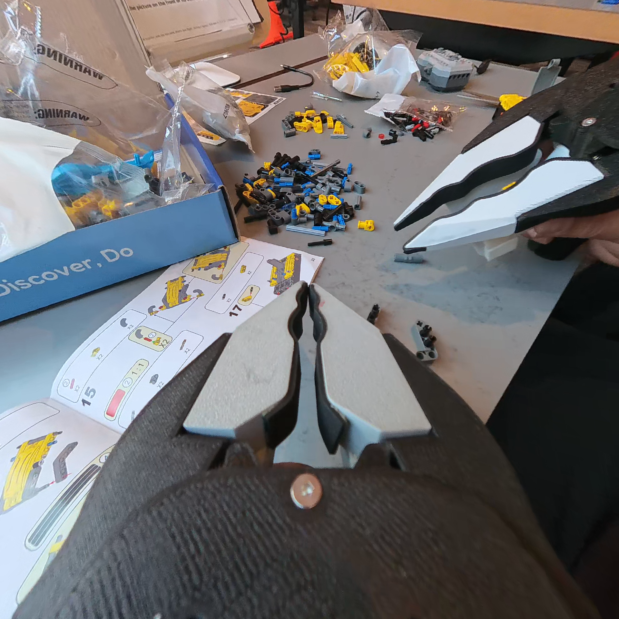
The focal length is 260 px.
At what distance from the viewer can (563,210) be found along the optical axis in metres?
0.140

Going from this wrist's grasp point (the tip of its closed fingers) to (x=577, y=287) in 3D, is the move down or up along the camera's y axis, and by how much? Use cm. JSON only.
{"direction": "up", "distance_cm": 4.1}

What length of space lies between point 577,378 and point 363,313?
0.760ft

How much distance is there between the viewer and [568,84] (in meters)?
0.161

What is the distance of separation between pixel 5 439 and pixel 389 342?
0.202 m

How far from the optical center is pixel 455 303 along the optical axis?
0.681 ft

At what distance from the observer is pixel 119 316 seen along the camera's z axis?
0.196 m

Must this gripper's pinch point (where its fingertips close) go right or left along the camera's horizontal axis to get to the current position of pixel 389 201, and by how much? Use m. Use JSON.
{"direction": "right", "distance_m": 0.088}

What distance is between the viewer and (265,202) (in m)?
0.276

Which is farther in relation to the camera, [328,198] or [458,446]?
[328,198]

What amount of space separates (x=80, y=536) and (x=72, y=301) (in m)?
0.232

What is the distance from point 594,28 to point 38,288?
2.730ft

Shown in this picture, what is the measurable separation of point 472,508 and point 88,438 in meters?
0.184

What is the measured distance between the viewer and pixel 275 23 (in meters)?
2.110

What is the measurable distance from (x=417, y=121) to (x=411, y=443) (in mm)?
454

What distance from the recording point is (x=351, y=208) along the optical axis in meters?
0.266

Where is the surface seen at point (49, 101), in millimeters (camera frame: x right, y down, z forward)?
(-188, -150, 188)

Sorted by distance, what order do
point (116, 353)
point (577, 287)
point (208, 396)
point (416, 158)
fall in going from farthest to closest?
point (577, 287)
point (416, 158)
point (116, 353)
point (208, 396)

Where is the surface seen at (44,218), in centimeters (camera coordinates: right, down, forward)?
(-15.9, -5.5, 15.5)

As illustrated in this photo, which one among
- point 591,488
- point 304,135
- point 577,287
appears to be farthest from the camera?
point 577,287

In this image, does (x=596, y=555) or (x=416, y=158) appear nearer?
(x=596, y=555)

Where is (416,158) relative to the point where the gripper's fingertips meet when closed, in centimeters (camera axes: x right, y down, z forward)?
(13.7, -17.8, 18.0)

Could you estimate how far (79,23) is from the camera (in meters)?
0.277

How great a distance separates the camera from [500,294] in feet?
0.693

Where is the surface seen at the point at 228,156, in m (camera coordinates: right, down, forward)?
(-0.107, -0.204, 0.346)

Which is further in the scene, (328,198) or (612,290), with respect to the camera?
(612,290)

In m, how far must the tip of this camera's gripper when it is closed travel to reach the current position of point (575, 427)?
0.280
